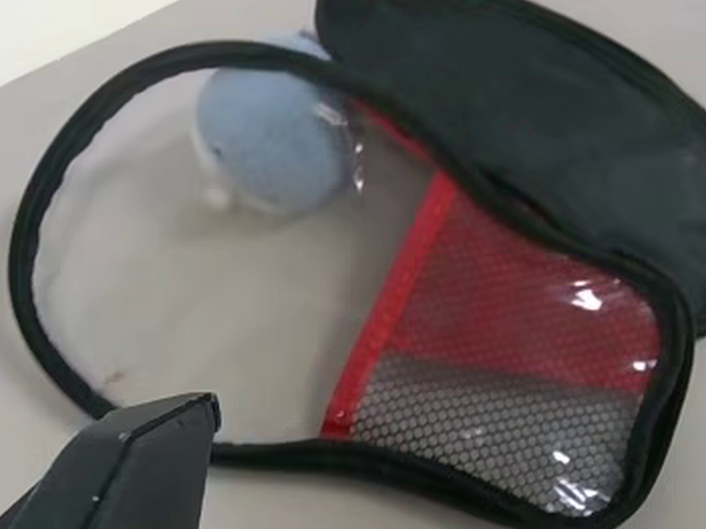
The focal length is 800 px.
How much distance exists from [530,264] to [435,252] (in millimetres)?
37

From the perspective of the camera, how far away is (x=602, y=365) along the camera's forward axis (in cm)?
28.7

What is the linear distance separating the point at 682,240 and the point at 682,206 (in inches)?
0.73

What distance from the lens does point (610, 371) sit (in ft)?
0.938

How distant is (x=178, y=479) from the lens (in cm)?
8.8

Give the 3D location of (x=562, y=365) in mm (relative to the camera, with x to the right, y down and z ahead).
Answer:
(77, 37, 288)

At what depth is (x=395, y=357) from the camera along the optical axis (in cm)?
28.7

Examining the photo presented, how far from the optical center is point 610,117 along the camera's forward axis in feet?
1.203

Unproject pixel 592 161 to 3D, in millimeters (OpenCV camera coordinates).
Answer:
(104, -44, 346)

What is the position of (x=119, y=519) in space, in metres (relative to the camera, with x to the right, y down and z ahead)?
(-0.021, 0.023, 0.070)

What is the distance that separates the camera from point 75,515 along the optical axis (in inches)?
2.61

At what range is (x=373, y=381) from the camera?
28.2cm

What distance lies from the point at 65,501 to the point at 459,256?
9.68 inches

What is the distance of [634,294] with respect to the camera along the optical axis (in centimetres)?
30.3

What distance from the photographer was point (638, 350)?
0.950 ft
